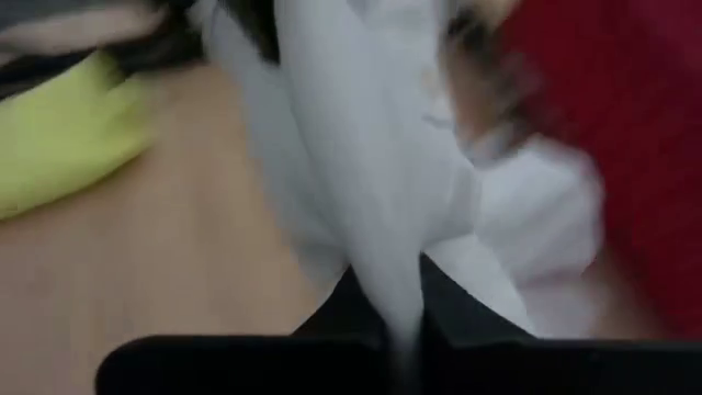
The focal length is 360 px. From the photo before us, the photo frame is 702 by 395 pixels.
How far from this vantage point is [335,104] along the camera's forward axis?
94mm

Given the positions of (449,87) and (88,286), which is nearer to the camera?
(88,286)

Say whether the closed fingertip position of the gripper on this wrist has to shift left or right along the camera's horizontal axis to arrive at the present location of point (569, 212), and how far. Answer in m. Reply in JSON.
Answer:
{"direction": "right", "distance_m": 0.233}

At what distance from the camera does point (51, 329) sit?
366 mm

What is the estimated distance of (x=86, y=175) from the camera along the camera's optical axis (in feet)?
1.401

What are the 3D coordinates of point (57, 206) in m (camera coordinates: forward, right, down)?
(0.427, -0.357, 0.009)

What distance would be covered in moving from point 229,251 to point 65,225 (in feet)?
0.662

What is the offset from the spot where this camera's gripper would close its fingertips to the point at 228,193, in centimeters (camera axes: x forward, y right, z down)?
(32.7, -16.3, -2.6)

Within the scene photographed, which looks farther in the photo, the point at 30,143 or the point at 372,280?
the point at 30,143

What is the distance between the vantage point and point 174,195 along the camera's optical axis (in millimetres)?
434

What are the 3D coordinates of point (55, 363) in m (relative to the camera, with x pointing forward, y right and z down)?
(0.353, -0.297, 0.164)

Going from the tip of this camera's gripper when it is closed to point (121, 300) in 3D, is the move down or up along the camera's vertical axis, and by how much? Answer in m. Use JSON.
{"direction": "down", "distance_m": 0.089}

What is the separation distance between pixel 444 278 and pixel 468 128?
0.435 metres

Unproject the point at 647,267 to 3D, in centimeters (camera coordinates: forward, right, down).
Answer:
(38.3, 31.9, 7.3)

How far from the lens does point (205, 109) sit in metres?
0.493

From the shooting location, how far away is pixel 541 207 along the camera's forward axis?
0.387 metres

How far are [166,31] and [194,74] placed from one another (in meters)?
0.074

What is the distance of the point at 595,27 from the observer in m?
0.380

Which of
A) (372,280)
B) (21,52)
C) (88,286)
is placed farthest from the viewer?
(21,52)

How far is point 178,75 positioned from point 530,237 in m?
0.518

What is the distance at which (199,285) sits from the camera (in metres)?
0.388

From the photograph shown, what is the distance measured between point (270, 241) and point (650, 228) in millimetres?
412

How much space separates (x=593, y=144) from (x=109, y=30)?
679mm

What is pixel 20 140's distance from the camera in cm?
40.3

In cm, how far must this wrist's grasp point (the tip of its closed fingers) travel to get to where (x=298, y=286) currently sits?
29.8

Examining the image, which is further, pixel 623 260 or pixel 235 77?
pixel 235 77

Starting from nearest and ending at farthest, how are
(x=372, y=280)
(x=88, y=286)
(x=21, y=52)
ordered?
1. (x=372, y=280)
2. (x=88, y=286)
3. (x=21, y=52)
